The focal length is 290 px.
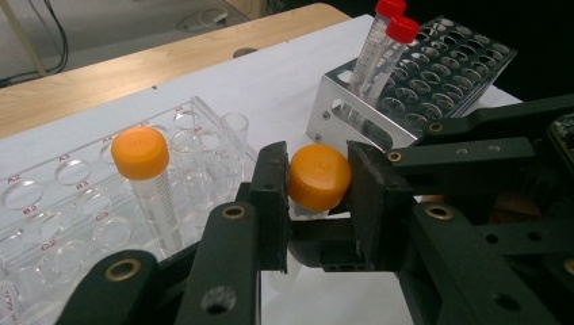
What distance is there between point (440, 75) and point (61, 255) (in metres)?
0.319

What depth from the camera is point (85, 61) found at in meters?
1.409

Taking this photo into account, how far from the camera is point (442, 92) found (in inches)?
10.37

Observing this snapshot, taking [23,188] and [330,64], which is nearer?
[23,188]

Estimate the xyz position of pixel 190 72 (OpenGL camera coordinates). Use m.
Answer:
(-0.125, 0.117, -0.380)

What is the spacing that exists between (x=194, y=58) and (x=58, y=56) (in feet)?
4.680

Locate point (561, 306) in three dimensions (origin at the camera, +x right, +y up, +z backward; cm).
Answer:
(6.5, -3.4, -7.0)

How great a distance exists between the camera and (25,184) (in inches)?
6.10

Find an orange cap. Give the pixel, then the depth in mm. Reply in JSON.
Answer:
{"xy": [320, 176], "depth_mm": 101}

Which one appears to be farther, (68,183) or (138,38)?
(138,38)

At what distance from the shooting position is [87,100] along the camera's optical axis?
0.322 m

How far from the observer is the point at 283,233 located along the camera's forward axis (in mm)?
82

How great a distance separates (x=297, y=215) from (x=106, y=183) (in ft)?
0.378

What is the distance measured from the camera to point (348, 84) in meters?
0.251

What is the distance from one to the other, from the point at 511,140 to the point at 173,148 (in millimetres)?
171

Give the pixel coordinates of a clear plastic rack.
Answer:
(61,197)

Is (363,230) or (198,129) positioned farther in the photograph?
(198,129)

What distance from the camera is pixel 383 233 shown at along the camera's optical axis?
79mm

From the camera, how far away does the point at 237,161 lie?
0.184 m
